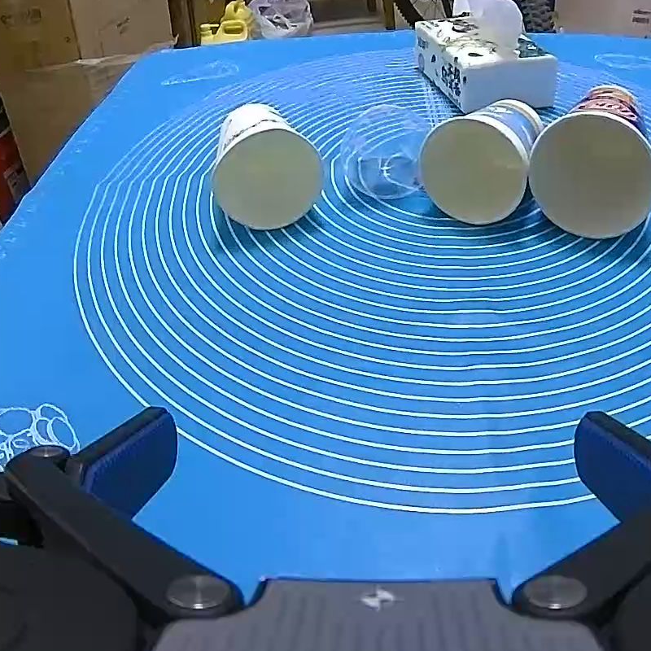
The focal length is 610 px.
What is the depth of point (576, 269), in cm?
34.5
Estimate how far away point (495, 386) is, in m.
0.281
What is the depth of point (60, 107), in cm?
104.8
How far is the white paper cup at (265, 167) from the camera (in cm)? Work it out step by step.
True span ≈ 6.7 cm
Opposite edges: (216, 158), (322, 178)
Span in pixels = √((322 − 216)² + (178 − 158)²) = 108 px
Depth = focal length × true span / span in pixels = 610 × 6.7 / 108 = 37.8 cm
